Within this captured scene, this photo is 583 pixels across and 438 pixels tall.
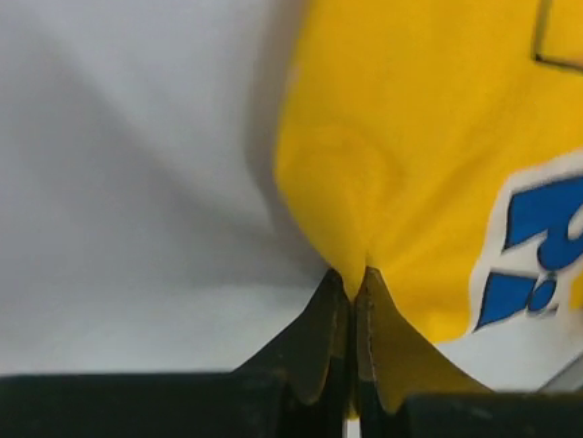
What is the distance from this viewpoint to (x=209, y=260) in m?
0.12

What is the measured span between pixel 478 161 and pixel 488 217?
0.03m

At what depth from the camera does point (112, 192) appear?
0.10 meters

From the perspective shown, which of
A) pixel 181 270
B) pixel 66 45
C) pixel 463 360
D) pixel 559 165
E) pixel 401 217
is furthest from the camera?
pixel 463 360

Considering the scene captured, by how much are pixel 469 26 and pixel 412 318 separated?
0.307 ft

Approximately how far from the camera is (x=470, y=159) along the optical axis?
0.477 feet

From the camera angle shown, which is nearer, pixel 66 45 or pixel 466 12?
pixel 66 45

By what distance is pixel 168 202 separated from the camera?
0.11m

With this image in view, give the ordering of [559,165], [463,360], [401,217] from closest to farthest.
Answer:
[401,217], [559,165], [463,360]

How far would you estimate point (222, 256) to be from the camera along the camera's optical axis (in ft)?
0.40

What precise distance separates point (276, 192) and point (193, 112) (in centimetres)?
2.8

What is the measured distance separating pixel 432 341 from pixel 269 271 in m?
0.08

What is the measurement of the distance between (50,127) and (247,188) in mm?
39

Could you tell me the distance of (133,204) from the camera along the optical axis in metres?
0.11

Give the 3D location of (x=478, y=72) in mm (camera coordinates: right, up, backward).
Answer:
(48, 38, -130)

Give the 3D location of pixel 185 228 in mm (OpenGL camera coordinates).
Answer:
(-22, -2, -114)

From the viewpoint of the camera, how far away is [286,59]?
4.13 inches

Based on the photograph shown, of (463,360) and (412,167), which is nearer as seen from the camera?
(412,167)

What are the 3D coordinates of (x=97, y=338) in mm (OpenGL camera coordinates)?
(-42, -26, -120)

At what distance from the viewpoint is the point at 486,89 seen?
0.441 feet

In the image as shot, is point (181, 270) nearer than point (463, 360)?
Yes

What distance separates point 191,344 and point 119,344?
0.68 inches

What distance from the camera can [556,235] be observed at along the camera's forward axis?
187mm
